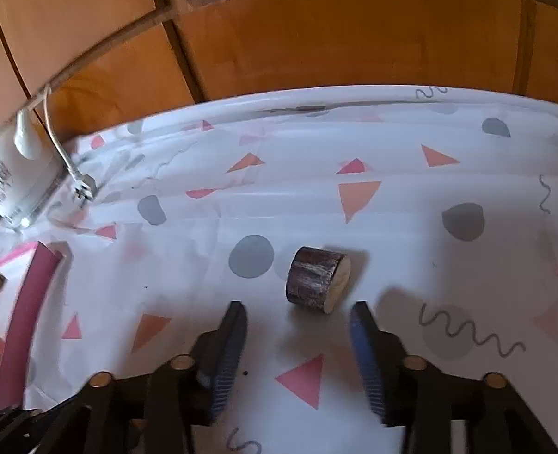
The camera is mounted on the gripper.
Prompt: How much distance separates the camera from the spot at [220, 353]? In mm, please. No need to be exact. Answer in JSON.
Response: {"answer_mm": 84}

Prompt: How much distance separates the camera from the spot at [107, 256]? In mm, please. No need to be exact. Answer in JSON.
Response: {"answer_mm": 215}

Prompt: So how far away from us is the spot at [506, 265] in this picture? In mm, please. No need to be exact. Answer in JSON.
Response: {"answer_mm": 131}

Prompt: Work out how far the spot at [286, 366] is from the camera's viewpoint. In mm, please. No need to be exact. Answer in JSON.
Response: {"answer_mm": 135}

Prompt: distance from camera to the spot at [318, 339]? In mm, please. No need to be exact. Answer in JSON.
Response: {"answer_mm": 142}

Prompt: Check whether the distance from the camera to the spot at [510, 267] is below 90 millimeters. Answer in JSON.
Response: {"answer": false}

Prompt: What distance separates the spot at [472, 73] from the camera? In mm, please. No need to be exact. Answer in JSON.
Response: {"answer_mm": 217}

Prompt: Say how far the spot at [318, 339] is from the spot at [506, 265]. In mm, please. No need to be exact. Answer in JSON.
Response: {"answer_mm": 123}

